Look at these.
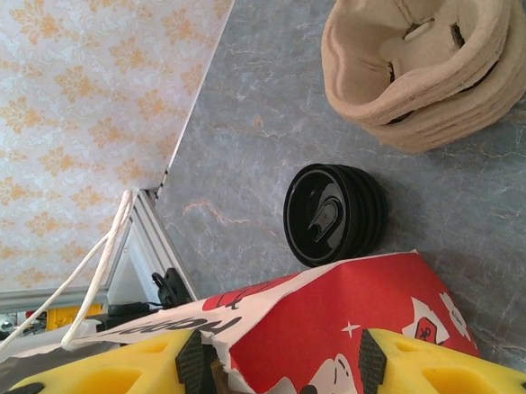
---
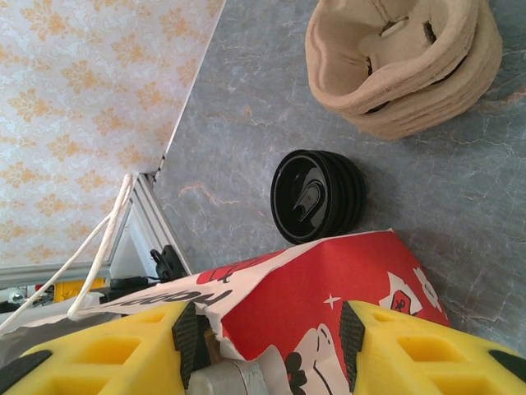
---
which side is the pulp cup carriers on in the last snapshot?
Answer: Right
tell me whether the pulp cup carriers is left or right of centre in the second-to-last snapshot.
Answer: Right
